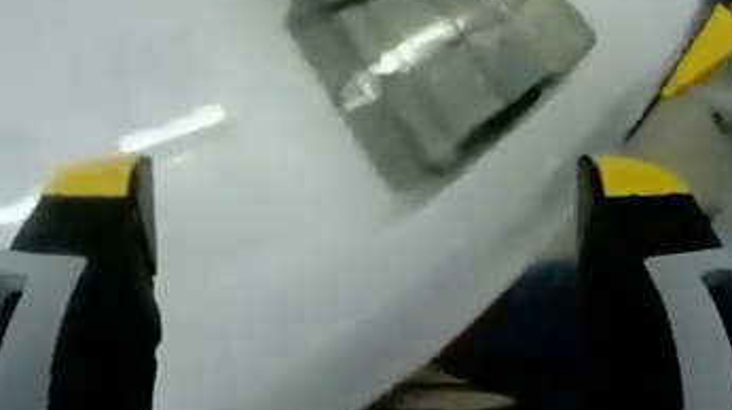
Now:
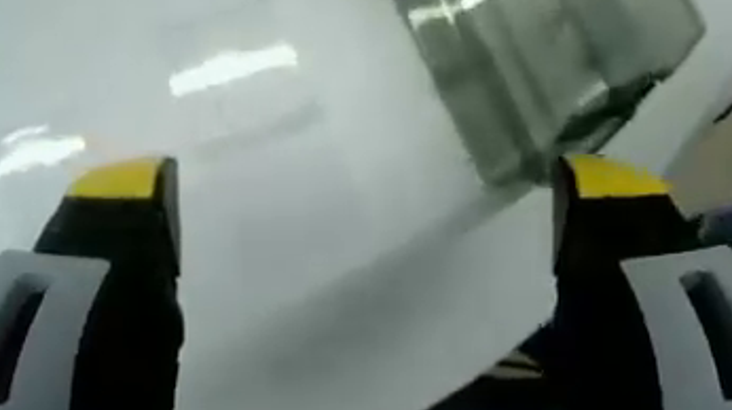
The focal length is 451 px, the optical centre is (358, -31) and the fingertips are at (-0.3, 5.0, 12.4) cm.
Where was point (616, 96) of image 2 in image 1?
[509, 106]
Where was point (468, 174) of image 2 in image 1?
[375, 183]
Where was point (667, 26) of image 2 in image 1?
[557, 41]
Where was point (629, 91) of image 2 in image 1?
[518, 99]
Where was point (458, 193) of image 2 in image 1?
[367, 200]
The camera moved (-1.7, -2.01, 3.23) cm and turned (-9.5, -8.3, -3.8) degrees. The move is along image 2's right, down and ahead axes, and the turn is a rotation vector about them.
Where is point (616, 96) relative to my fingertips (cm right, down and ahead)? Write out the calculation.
In image 1: (509, 106)
Lens distortion: too large to triangulate
Estimated depth ≈ 21.4 cm
Right of the camera ≈ 14.4 cm
Down from the camera ≈ 7.1 cm
Offset = (right, down, depth) - fingertips = (14.4, 7.1, 21.4) - (-0.3, 5.0, 12.4) = (14.7, 2.1, 9.0) cm
Would closing now pinch that exact spot? no
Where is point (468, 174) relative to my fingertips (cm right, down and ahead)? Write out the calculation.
In image 1: (375, 183)
Lens distortion: noticeable, but triangulation still works here
Without the rotation = (375, 183) rotated by (9.5, 8.3, 3.8) degrees = (427, 102)
Shift in y = 102 - 174 = -72 px
Pixels from centre = 102 - (-31) = 133 px
Depth = (focal length * move down - pixels from centre * move ahead) / shift = (451 * (-2.01) - 133 * 3.23) / (-72) = (-906.51 - 429.59) / (-72) = -1336.1 / (-72) = 18.6 cm
Right of the camera ≈ 5.0 cm
Down from the camera ≈ 9.4 cm
Offset = (right, down, depth) - fingertips = (5.0, 9.4, 18.6) - (-0.3, 5.0, 12.4) = (5.3, 4.4, 6.2) cm
Would closing now pinch that exact spot? no
